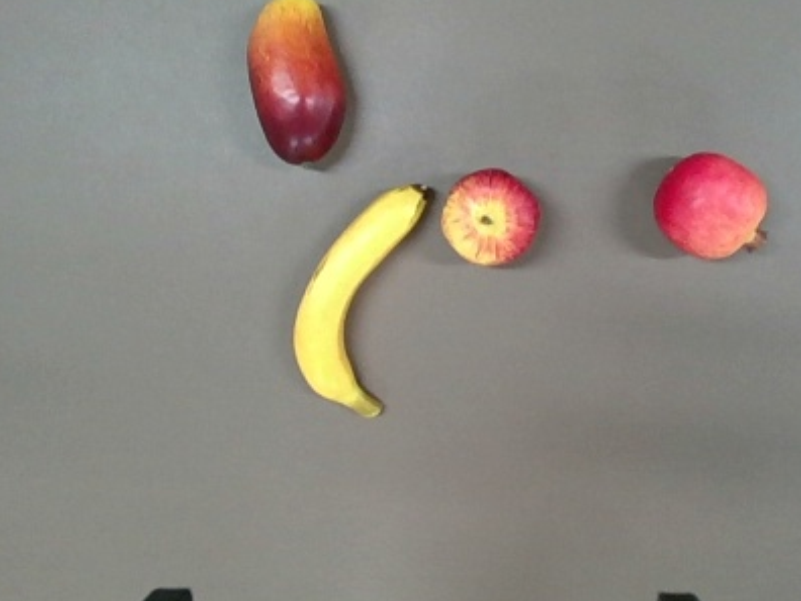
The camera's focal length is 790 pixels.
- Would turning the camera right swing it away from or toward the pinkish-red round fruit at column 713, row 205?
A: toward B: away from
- A
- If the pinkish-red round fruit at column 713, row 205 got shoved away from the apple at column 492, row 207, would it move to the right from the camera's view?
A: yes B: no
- A
